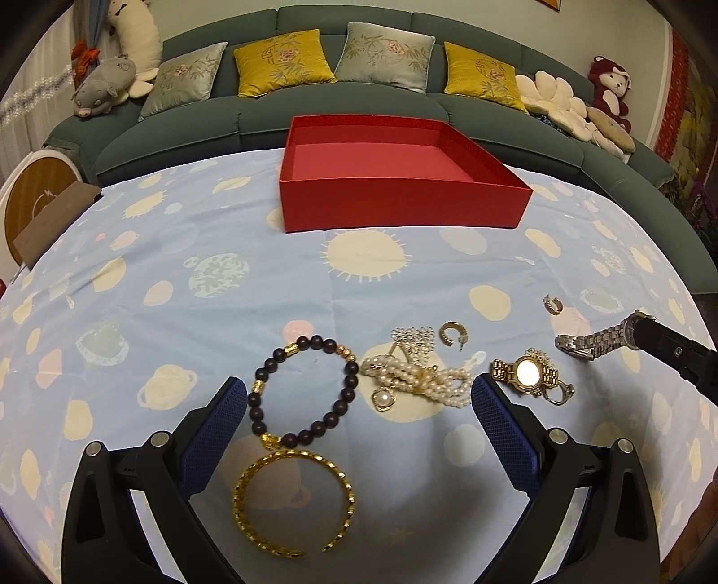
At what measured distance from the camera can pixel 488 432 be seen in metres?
0.092

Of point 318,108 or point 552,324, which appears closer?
point 552,324

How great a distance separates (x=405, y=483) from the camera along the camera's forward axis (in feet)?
0.372

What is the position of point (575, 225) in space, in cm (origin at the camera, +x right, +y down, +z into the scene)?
(29.5, -10.5, 28.9)

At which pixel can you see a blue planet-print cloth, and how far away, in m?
(180, 292), 0.181 m

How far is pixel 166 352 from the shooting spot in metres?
0.148

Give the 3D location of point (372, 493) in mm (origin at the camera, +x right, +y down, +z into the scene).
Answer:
(5, 91, 110)

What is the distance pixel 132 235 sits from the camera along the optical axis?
8.97 inches

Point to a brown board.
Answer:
[54,220]

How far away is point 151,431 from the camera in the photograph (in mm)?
114

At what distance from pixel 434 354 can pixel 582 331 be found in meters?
0.140

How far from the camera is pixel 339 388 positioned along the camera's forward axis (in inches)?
5.73

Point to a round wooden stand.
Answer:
(36,202)

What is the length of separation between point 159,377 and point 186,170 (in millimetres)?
342

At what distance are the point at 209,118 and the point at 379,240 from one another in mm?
912

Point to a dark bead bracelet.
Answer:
(302, 393)

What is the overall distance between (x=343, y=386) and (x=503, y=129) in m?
1.060

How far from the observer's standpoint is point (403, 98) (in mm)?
787

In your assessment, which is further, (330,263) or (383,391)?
(330,263)

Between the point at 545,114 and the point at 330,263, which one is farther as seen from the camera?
the point at 545,114

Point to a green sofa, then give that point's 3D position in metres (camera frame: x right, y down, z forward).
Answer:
[251, 121], at (-0.351, -0.582, 0.710)

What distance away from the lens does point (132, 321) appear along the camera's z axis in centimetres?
16.0

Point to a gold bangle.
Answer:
(294, 502)
